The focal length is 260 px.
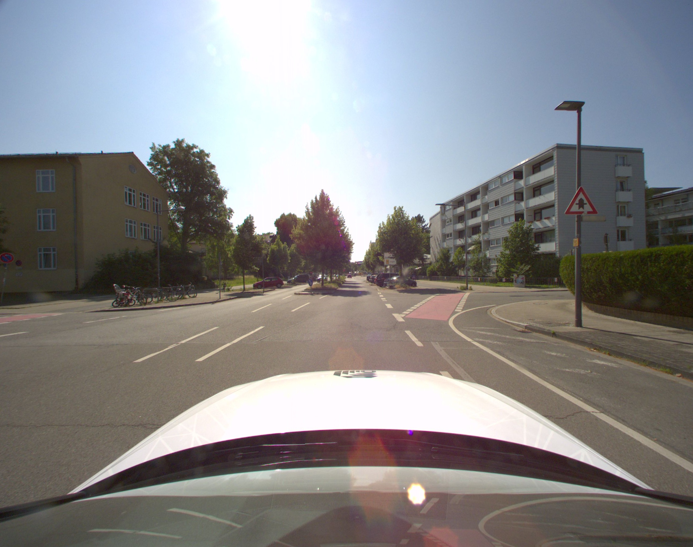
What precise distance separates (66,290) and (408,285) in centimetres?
3219

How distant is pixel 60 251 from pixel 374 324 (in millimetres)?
32288

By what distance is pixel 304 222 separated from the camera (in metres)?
25.6

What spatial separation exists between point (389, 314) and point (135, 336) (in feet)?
24.9

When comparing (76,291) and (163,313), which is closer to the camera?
(163,313)

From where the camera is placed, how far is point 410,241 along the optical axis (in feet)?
81.0

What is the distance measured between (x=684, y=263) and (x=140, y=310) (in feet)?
65.1

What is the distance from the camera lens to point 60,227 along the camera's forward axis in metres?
24.1

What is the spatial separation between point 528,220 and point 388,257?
18675mm

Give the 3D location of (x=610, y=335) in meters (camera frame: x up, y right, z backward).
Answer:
(-1.40, 5.83, -5.83)

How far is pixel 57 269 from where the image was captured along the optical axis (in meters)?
24.1

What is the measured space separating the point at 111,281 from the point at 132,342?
23628 mm

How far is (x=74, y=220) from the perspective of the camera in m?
24.0

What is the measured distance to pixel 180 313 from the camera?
1112 centimetres

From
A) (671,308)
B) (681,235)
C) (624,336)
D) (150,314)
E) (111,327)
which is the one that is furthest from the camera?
(681,235)

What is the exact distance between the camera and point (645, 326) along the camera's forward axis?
649cm

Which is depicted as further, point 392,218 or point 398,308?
point 392,218

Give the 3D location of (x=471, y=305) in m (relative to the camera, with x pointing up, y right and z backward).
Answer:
(-1.52, 5.44, -11.75)

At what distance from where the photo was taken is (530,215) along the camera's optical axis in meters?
30.9

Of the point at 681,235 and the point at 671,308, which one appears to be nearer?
the point at 671,308

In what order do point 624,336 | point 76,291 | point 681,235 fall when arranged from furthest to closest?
point 681,235 → point 76,291 → point 624,336

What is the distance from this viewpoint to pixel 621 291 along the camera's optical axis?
728cm

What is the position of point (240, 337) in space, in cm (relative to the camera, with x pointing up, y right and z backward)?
(-156, -267, -625)
